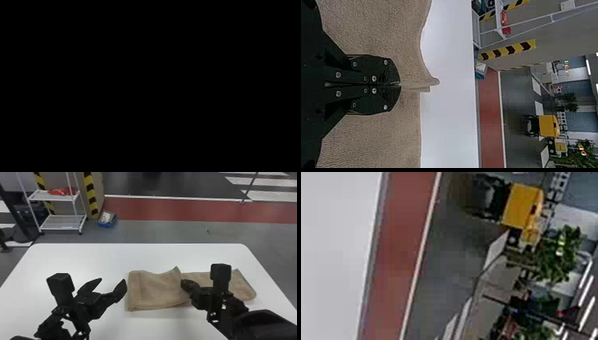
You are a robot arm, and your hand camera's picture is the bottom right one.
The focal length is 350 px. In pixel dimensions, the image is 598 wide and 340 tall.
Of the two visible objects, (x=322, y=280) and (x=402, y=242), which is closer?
(x=322, y=280)

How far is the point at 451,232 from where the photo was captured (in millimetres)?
4157

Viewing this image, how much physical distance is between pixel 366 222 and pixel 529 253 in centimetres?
875.2

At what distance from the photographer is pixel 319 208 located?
403 mm

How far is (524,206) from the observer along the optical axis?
15.471 feet

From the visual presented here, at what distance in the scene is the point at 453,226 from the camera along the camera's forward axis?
13.519 feet

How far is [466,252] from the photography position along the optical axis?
205.31 inches

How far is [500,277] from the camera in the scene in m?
9.306

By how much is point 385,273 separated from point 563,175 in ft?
45.036

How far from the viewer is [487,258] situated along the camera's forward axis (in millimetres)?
7179

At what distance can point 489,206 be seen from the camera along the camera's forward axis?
16.481ft

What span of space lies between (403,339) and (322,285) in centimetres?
336.1

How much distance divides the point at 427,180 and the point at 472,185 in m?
1.523

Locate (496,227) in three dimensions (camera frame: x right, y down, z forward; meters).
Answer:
(0.888, -0.532, 7.045)

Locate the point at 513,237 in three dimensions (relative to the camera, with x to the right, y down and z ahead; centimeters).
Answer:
(156.4, -44.7, 921.7)

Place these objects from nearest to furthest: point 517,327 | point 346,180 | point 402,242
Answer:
point 346,180 → point 402,242 → point 517,327

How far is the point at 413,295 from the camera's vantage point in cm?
351.7

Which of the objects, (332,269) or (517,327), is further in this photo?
(517,327)

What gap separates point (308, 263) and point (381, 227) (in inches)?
78.33

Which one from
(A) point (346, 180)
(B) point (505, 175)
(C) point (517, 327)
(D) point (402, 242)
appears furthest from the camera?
(C) point (517, 327)

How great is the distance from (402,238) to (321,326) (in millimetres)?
2325

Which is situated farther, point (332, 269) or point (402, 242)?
point (402, 242)

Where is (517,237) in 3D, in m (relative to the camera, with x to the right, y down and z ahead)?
(1.679, -0.445, 9.193)
